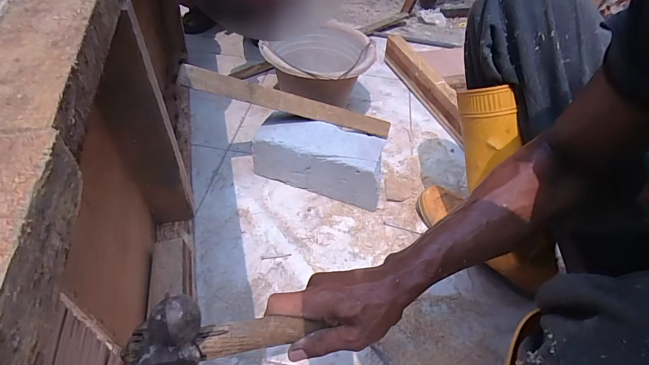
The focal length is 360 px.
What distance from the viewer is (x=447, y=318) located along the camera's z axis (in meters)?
0.55

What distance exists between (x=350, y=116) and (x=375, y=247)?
286mm

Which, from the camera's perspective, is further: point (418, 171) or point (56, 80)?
point (418, 171)

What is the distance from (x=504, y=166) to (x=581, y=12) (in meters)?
0.22

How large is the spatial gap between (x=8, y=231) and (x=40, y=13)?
0.20 metres

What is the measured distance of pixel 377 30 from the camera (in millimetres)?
1216

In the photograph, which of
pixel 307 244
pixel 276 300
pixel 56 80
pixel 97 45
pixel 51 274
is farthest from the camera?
pixel 307 244

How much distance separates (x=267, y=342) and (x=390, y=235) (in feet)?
1.26

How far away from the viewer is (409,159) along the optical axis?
2.602 ft

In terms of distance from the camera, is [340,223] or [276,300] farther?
[340,223]

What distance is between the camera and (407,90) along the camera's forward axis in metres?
0.99

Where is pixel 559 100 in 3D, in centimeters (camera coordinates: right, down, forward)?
(27.4, -9.6, 41.5)

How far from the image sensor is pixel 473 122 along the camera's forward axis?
1.599ft

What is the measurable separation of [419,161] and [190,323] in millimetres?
648

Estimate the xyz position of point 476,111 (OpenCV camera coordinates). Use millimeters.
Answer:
(204, -95, 478)

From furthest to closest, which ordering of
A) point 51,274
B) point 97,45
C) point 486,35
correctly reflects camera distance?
point 486,35, point 97,45, point 51,274

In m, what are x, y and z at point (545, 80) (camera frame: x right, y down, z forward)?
(0.260, -0.120, 0.417)

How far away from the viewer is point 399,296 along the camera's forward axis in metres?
0.32

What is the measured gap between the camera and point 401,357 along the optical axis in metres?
0.50

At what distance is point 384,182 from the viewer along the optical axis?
0.73 m

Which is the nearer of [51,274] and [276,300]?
[51,274]

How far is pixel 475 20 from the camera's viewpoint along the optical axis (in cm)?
46.7

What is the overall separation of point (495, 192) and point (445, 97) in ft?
1.84
